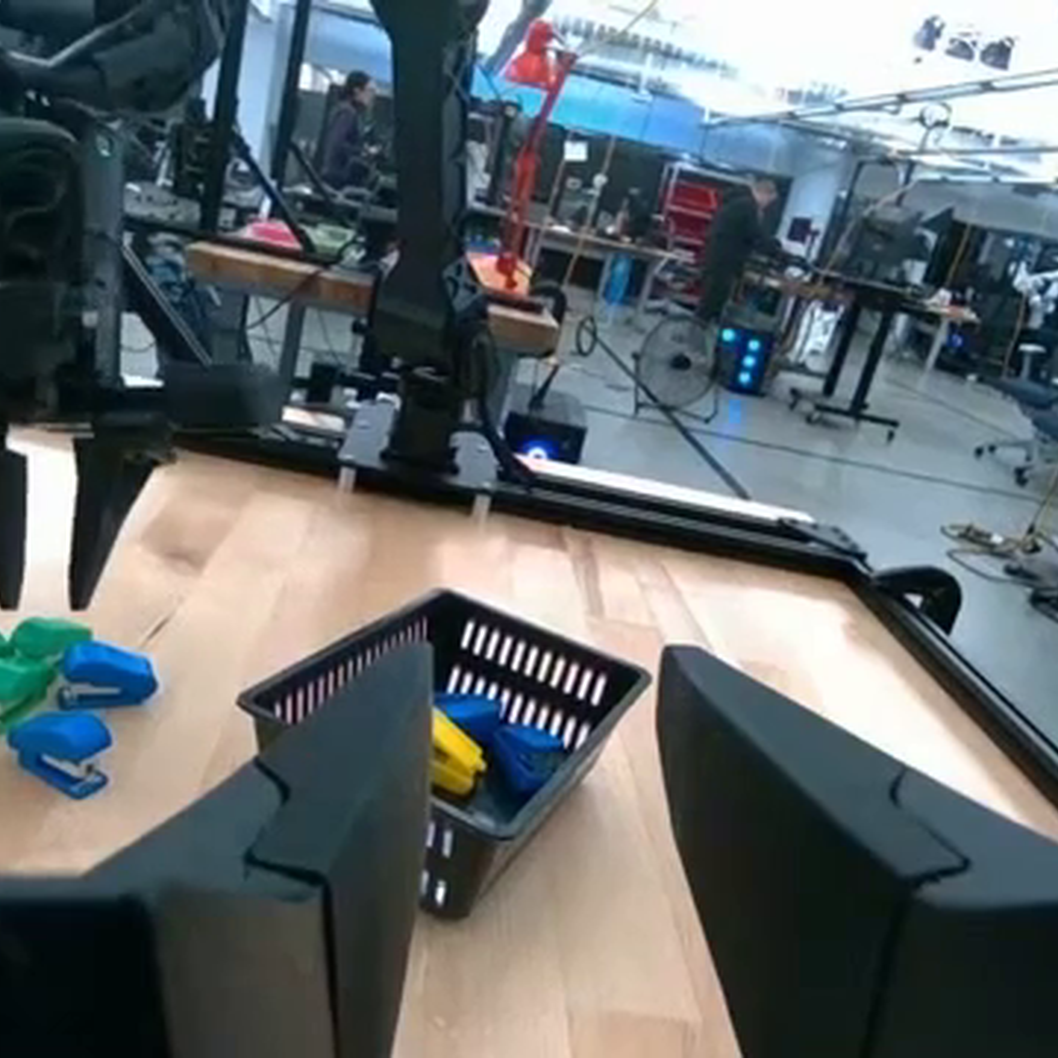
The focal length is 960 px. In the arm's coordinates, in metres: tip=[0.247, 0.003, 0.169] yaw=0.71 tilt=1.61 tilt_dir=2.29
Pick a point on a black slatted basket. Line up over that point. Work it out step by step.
Black slatted basket: at (565, 689)
Going straight down, the gripper lands: below the picture
Error right in the picture ≈ 0.065 m
Error up in the picture ≈ 0.295 m
Picture right, in the arm's axes = (cos(yaw), sin(yaw)) = (cos(0.71), sin(0.71)) = (0.758, 0.652)
Picture up, in the arm's axes = (-sin(yaw), cos(yaw)) = (-0.652, 0.758)
Move = error right × picture right + error up × picture up = 0.065 × (0.758, 0.652) + 0.295 × (-0.652, 0.758) = (-0.143, 0.266) m
Target = tip + move = (0.247, 0.003) + (-0.143, 0.266) = (0.104, 0.269) m
Distance to move = √((-0.143)² + 0.266²) = 0.302 m
Lined up before the move (within 0.02 m)? 0.302 ≥ 0.02, so no
